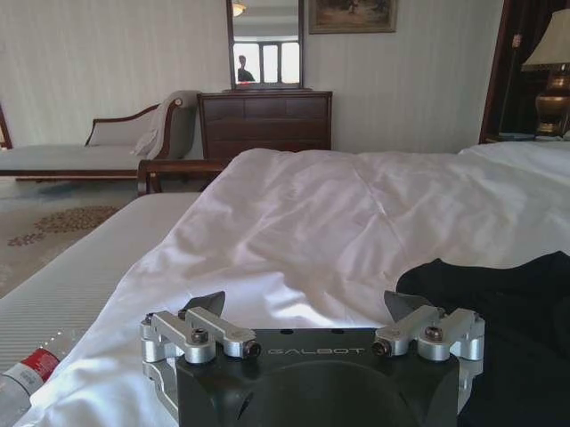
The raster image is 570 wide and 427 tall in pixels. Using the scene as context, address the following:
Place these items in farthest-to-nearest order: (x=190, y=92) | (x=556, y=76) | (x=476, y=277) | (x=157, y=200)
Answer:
(x=190, y=92)
(x=556, y=76)
(x=157, y=200)
(x=476, y=277)

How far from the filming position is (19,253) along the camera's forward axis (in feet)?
6.858

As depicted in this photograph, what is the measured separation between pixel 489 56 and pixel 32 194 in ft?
14.628

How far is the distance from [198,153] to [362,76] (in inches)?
69.62

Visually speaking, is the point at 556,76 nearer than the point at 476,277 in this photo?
No

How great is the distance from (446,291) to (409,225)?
13.61 inches

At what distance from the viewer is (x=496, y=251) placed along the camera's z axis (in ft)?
2.159

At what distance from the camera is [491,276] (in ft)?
1.486

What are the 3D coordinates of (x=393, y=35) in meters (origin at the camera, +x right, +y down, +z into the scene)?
(0.990, -1.710, 3.238)

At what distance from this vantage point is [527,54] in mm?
3055

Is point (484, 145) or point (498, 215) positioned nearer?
point (498, 215)

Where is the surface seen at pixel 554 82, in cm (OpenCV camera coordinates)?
(168.3, -86.1, 219.0)

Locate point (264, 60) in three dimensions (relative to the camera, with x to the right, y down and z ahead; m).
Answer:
(-0.212, -1.487, 3.285)

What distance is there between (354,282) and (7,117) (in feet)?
14.158

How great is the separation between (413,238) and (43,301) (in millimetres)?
855

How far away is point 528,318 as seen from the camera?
1.409 feet

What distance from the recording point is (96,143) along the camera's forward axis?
347.1 centimetres

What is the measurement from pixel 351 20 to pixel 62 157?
110.76 inches

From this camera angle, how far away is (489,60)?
3301 mm

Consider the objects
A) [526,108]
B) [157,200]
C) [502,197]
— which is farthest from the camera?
[526,108]

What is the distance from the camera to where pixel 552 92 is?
2.183 metres

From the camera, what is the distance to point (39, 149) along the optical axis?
3243 mm
